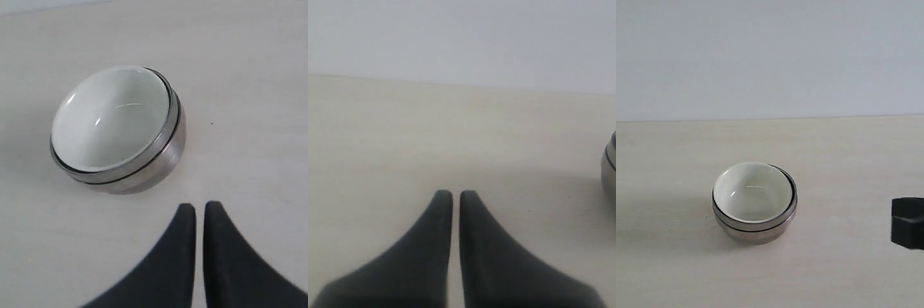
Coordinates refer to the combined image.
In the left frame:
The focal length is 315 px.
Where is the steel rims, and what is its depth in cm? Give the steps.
Position in the image: (164, 161)
Opposite edges: (51, 130), (185, 130)
Size in pixels = 185 − 51 = 134 px
True size ≈ 14.0 cm
Distance = focal length × true size / size in pixels = 315 × 14.0 / 134 = 32.9 cm
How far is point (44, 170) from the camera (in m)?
0.434
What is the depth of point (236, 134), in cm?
36.8
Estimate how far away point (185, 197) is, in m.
0.341
